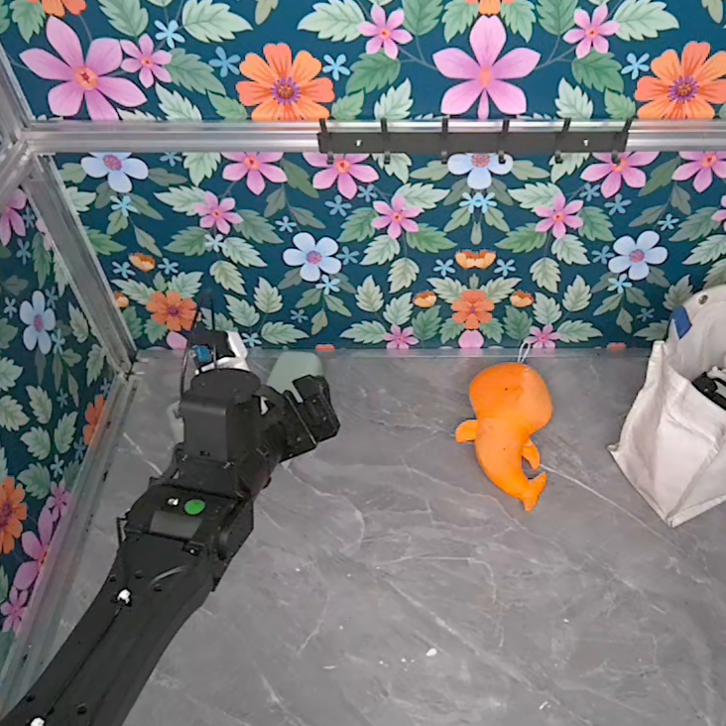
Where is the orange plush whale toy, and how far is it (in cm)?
(511, 403), 105.4 cm
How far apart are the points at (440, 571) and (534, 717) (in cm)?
22.0
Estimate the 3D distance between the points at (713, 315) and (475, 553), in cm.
47.0
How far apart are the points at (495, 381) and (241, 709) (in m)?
0.56
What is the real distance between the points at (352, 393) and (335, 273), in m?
0.19
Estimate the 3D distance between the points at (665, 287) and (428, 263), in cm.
38.8
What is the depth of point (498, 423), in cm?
106.7
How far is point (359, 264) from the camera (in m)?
1.14
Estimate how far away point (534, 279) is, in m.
1.16
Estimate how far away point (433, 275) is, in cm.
115.0
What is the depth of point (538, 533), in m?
1.02
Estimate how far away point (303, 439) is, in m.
0.72
